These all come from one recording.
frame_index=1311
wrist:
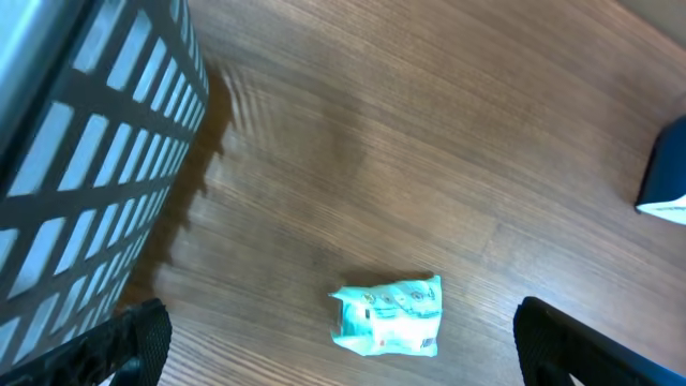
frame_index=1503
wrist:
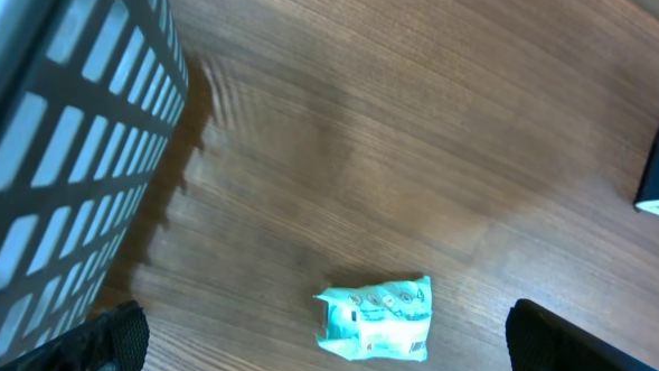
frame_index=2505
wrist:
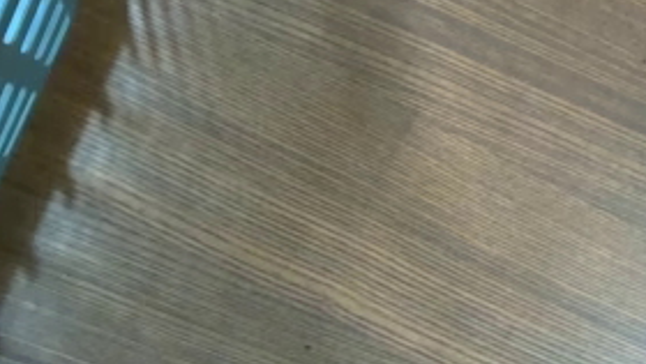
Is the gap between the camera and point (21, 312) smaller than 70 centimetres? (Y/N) Y
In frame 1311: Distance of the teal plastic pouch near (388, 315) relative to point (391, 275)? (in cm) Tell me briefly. approx 5.1 centimetres
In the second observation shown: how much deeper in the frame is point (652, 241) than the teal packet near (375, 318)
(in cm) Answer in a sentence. That's about 8.9 centimetres.
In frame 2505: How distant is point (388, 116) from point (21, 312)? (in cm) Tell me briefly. 18.1 centimetres or so.
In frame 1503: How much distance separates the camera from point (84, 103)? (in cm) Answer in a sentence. It's roughly 11.4 centimetres from the lens.
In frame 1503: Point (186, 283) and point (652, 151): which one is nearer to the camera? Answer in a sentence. Point (186, 283) is closer.
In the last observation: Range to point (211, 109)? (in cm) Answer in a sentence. I'd estimate 33.4 centimetres.
